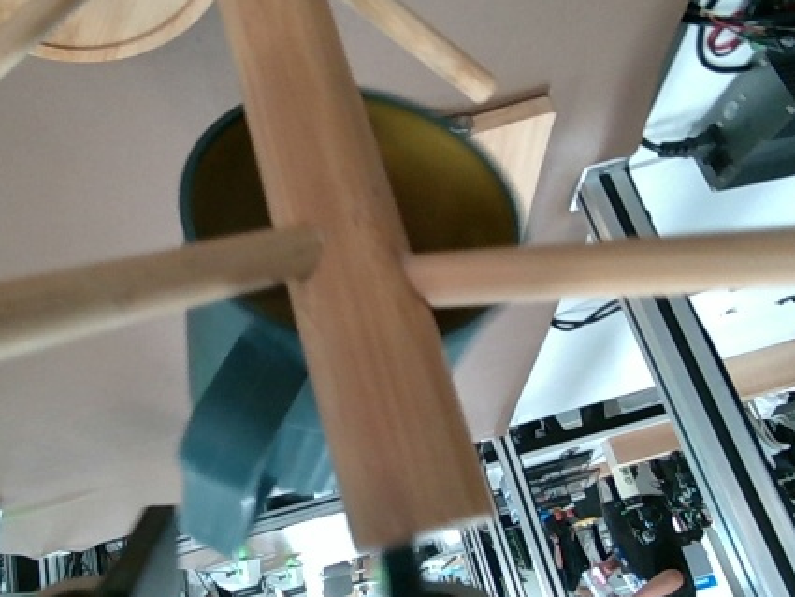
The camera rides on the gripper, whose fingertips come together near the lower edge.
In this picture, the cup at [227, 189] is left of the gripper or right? left
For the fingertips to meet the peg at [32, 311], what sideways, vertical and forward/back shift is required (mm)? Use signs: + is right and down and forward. -26, -67, -67
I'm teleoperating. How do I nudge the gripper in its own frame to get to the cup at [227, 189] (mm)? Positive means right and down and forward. -12, -87, 17
